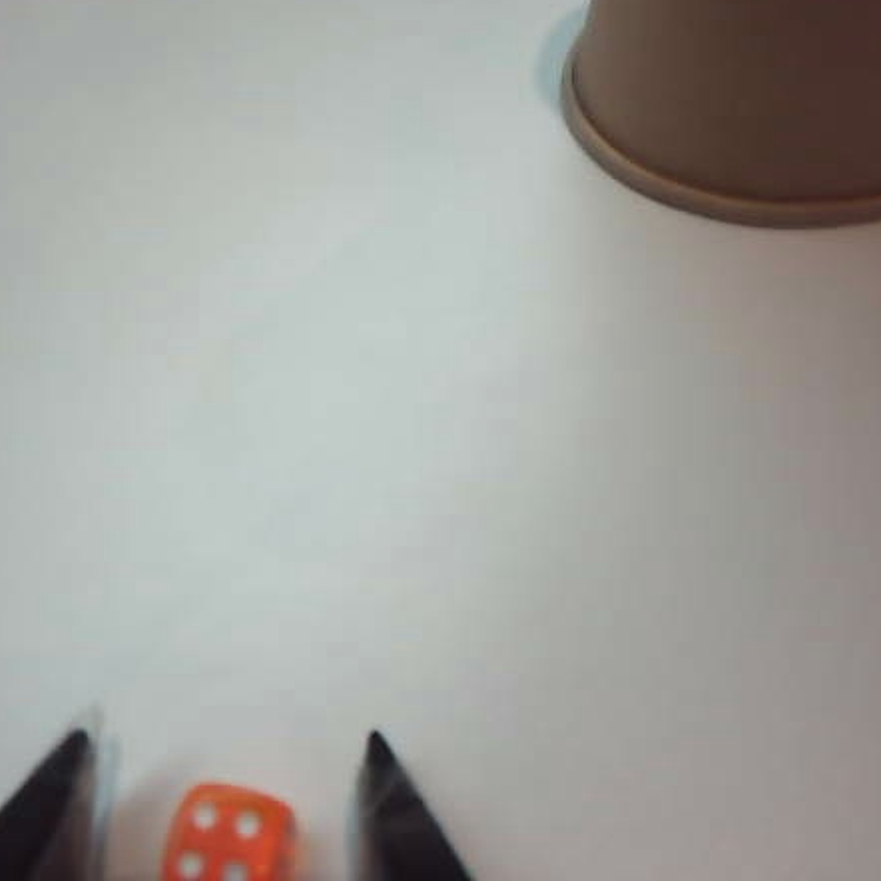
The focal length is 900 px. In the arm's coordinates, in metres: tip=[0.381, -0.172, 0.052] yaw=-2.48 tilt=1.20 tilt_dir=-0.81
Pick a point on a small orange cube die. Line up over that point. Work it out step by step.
Small orange cube die: at (230, 832)
Where the gripper would land: (227, 771)
Offset right in the picture ≈ 0.001 m
Offset up in the picture ≈ -0.006 m
Picture right, in the arm's axes = (cos(yaw), sin(yaw)) = (cos(-2.48), sin(-2.48)) = (-0.789, -0.614)
Picture up, in the arm's axes = (-sin(yaw), cos(yaw)) = (0.614, -0.789)
Move = offset right * picture right + offset up * picture up = 0.001 * (-0.789, -0.614) + (-0.006) * (0.614, -0.789) = (-0.004, 0.004) m
Target = tip + move = (0.381, -0.172) + (-0.004, 0.004) = (0.377, -0.168) m
Length of the move = sqrt((-0.004)^2 + 0.004^2) = 0.006 m
Lined up already (within 0.02 m)? 0.006 < 0.02, so yes
